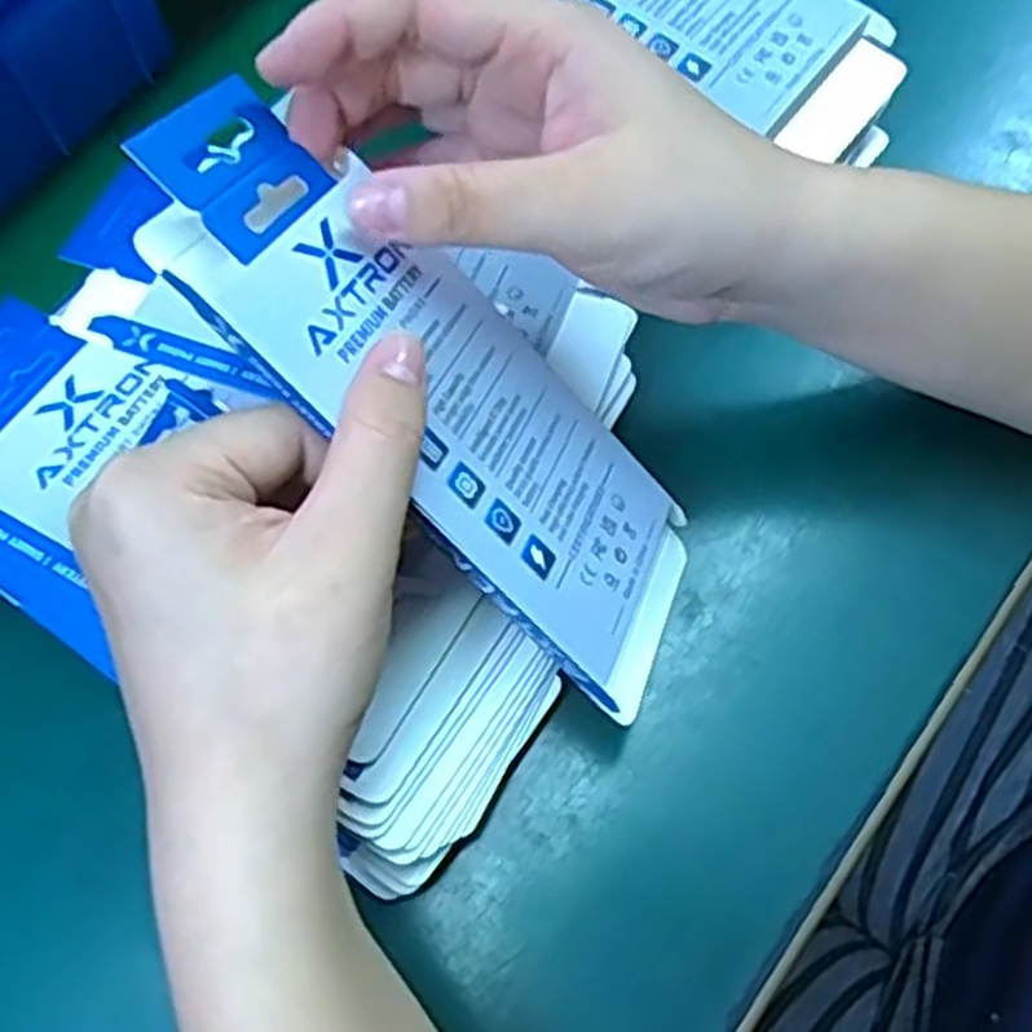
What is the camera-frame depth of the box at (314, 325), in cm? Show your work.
Edge pixels: (155, 122), (664, 631)
Real span across the view ≈ 18.9 cm
Apparent span = √((664 − 155)² + (631 − 122)²) = 720 px
Focal length ≈ 1010 px
Distance = focal length × real span / apparent span = 1010 × 18.9 / 720 = 26.5 cm
